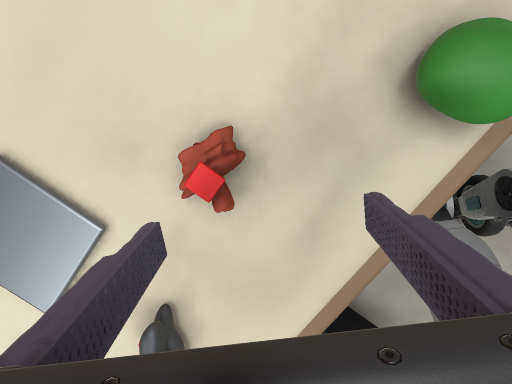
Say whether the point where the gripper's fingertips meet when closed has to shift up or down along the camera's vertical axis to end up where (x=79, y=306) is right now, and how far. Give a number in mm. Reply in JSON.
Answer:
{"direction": "down", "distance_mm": 22}

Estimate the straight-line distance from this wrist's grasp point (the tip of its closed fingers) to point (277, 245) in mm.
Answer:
129

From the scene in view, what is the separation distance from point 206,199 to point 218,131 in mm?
63

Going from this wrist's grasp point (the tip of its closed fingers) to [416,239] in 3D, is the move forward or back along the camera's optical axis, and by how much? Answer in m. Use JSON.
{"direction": "back", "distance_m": 0.074}

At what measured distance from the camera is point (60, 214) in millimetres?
325

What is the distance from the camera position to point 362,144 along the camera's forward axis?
30.1cm

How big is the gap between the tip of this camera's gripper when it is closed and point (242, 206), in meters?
0.117

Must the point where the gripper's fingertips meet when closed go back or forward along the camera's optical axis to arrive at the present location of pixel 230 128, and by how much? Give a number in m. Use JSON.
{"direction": "forward", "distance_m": 0.090}

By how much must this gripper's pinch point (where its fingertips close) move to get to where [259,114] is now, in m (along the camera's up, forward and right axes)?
(0.093, 0.093, -0.001)

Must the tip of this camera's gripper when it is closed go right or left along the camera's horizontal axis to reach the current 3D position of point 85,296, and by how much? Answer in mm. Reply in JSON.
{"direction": "left", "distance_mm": 71}

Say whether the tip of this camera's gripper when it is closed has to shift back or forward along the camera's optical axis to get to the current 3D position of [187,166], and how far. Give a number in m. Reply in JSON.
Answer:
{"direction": "forward", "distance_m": 0.077}

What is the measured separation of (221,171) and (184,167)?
0.108 ft

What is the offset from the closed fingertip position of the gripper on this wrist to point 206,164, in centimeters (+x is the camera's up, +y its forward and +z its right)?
(4.5, 7.0, -4.6)

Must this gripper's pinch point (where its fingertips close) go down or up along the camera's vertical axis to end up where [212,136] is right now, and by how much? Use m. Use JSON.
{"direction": "up", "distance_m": 0.070}

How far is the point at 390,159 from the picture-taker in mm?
303

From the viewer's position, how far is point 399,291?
4.322 ft

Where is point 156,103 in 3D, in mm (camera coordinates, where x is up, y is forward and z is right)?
(83, 303, -93)

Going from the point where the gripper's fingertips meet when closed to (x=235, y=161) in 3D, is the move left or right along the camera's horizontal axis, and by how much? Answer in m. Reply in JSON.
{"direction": "left", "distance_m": 0.022}

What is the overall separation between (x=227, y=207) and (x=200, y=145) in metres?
0.061

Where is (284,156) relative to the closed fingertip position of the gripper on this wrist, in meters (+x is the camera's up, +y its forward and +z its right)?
(0.055, 0.101, 0.023)
